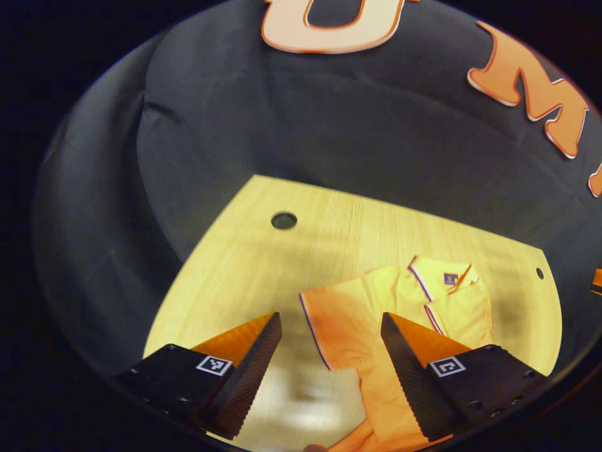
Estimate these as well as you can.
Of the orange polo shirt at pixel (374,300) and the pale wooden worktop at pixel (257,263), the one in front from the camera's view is the orange polo shirt.
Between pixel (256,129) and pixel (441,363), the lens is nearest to pixel (441,363).
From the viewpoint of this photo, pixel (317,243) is 40 cm away.
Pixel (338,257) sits 37 cm from the camera.
